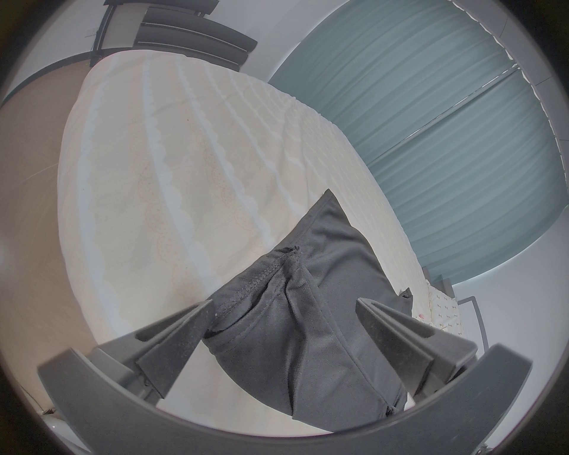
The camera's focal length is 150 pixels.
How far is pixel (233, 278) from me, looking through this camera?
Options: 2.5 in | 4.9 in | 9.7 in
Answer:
4.9 in
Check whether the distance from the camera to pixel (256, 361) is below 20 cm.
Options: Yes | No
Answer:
Yes
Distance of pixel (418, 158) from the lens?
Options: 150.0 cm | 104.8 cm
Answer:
104.8 cm
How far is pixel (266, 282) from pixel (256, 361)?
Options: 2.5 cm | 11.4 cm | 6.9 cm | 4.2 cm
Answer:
6.9 cm
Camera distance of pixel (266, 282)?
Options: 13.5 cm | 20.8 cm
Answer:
13.5 cm
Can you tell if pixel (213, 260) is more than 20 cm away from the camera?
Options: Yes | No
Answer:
No
